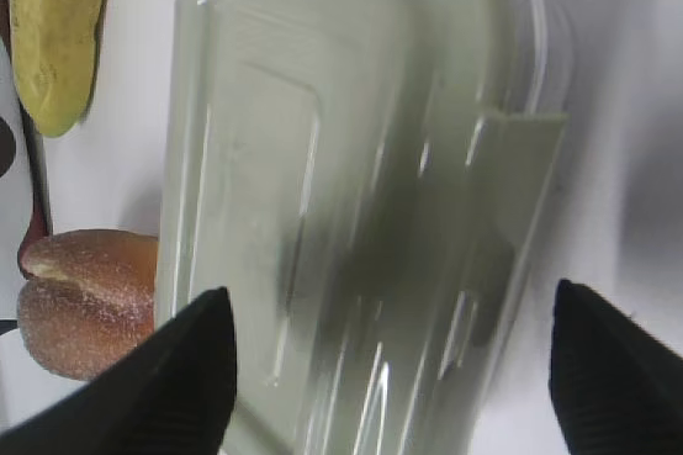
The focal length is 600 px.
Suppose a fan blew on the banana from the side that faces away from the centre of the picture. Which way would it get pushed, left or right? right
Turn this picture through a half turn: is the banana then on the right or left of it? right
